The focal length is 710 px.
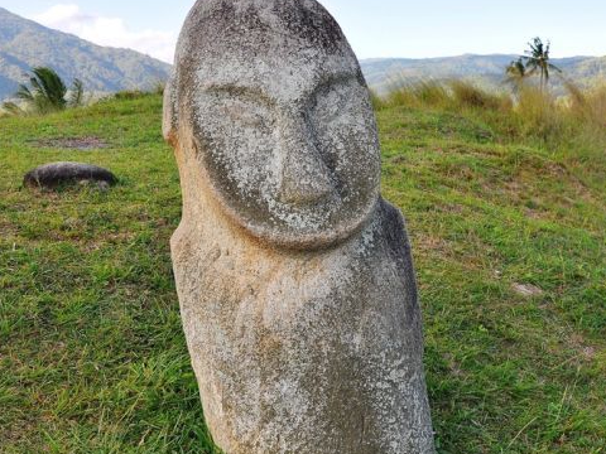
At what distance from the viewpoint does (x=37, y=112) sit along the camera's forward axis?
12915 mm

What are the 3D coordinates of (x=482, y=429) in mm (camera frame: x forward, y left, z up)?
(3044, -767, -864)

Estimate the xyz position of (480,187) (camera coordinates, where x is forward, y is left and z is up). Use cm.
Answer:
(711, -177, 40)

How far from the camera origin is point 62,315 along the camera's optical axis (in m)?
3.40

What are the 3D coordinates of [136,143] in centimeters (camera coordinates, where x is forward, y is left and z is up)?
(826, 194, 98)

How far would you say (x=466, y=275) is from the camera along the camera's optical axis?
4.57m

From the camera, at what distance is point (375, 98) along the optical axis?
11.8 metres

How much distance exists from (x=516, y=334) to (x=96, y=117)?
802 centimetres

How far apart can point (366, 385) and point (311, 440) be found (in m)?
0.25

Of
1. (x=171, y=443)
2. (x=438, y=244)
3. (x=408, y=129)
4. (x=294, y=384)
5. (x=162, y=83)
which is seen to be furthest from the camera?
(x=162, y=83)

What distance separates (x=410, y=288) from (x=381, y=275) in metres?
0.17

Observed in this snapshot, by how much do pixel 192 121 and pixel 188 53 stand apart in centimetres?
25

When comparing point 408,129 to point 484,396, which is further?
point 408,129

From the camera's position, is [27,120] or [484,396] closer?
[484,396]

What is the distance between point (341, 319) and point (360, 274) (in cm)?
16

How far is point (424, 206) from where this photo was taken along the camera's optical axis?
584cm

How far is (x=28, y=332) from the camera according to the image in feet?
10.8

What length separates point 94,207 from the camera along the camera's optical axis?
4.81 metres

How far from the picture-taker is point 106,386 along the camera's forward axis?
2982 mm

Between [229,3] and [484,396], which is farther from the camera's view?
[484,396]

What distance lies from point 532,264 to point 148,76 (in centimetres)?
1108

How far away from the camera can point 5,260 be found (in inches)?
151

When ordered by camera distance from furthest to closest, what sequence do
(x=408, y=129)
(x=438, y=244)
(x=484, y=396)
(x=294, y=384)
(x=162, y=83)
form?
(x=162, y=83)
(x=408, y=129)
(x=438, y=244)
(x=484, y=396)
(x=294, y=384)
